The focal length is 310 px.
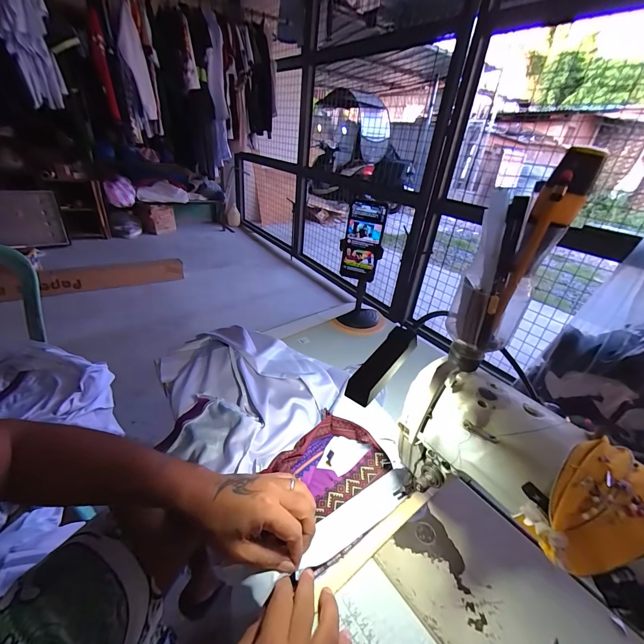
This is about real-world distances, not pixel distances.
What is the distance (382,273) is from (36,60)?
7.503 feet

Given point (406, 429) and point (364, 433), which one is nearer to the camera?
point (406, 429)

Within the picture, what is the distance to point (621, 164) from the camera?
4.259 feet

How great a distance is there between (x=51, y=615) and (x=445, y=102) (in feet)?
6.856

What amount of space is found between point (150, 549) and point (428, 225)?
1907mm

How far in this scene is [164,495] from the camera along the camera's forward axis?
1.094ft

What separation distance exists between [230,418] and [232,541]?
182 millimetres

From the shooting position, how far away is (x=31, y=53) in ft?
5.464

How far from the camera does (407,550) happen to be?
367mm

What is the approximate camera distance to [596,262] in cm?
129.1

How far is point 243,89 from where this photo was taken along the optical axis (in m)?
2.309

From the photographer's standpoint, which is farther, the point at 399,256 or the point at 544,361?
the point at 399,256

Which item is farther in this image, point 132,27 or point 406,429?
point 132,27

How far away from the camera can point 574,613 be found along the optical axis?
331 mm

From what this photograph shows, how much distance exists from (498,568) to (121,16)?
2834 mm

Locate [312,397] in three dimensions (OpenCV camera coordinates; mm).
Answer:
(-16, 126, 521)

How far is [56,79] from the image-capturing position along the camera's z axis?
5.839 feet

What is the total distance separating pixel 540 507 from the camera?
237mm

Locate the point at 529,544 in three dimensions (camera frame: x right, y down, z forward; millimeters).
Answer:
(259, 278, 391)

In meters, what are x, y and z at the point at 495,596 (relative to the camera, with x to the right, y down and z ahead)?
(0.187, 0.296, 0.337)

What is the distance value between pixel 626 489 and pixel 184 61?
2903mm

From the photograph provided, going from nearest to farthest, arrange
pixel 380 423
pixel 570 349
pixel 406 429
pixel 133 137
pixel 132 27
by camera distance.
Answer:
pixel 406 429, pixel 380 423, pixel 570 349, pixel 132 27, pixel 133 137

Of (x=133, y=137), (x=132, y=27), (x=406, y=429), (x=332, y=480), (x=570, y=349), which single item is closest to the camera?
(x=406, y=429)
